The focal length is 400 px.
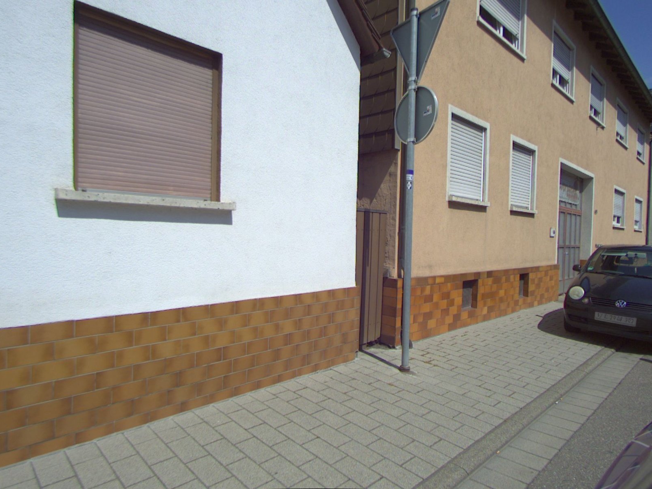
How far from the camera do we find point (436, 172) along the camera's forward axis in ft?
19.4

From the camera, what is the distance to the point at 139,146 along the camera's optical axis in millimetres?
3000

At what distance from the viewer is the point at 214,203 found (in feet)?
10.7

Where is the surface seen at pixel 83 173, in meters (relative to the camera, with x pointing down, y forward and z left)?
(-0.47, 2.74, 1.66)

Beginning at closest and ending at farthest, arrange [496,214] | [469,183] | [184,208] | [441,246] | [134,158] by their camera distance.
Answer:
1. [134,158]
2. [184,208]
3. [441,246]
4. [469,183]
5. [496,214]

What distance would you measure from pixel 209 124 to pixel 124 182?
87 cm

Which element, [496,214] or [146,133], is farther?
[496,214]

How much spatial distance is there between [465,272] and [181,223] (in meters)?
4.73

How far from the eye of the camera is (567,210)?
11.2 metres

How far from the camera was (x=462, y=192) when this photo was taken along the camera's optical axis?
660 cm

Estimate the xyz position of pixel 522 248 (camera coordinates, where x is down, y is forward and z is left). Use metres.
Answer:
(0.08, 8.34, -4.02)

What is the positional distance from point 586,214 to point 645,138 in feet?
30.9

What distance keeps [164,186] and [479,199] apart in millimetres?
5250

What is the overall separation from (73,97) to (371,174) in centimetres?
375

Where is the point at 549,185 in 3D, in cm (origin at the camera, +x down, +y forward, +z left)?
(-132, 935, -514)

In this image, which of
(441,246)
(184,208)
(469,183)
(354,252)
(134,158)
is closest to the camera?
(134,158)

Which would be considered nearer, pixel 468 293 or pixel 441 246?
pixel 441 246

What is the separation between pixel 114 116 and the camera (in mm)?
2858

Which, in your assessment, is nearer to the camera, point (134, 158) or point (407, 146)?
point (134, 158)

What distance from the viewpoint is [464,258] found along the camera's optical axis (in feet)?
21.7

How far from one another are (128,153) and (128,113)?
0.29 m

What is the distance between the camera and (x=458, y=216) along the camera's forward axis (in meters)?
6.42

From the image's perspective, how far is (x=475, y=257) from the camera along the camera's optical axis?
22.5ft
